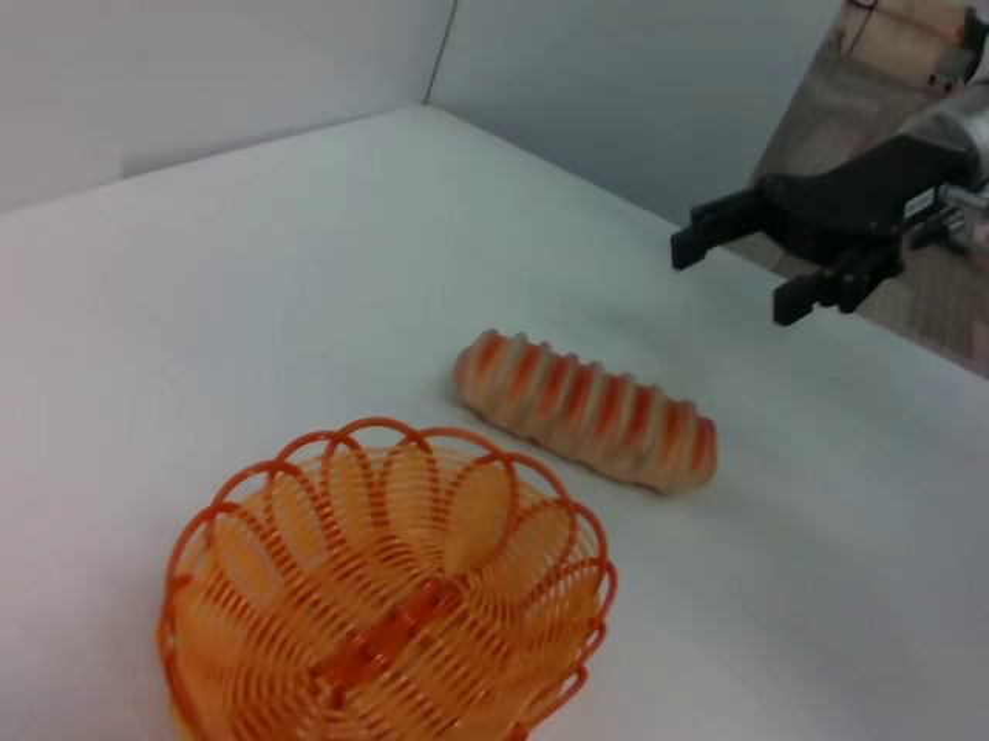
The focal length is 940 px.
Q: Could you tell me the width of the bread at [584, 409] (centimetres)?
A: 5.1 centimetres
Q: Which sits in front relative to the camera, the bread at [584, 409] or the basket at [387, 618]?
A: the basket
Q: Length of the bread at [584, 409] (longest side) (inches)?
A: 5.6 inches
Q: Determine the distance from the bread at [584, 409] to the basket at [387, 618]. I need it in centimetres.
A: 16.5 centimetres
